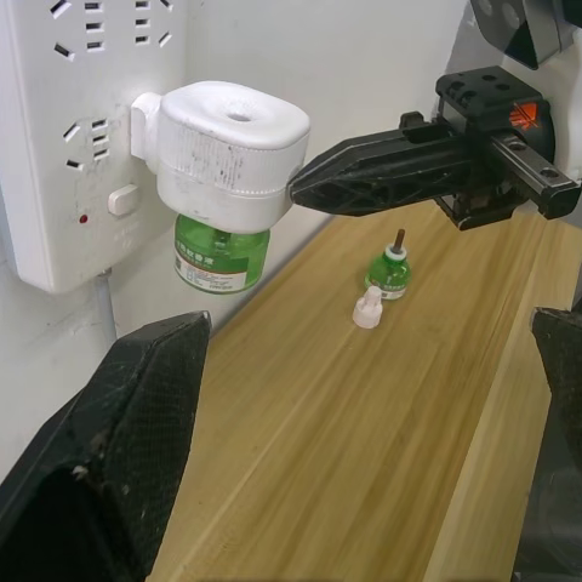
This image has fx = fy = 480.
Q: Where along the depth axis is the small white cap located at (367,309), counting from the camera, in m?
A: 0.46 meters
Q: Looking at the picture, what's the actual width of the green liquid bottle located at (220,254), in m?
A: 0.04 meters
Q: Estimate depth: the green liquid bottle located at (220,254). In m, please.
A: 0.21 meters
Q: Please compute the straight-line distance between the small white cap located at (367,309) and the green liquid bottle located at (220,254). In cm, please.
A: 26 centimeters
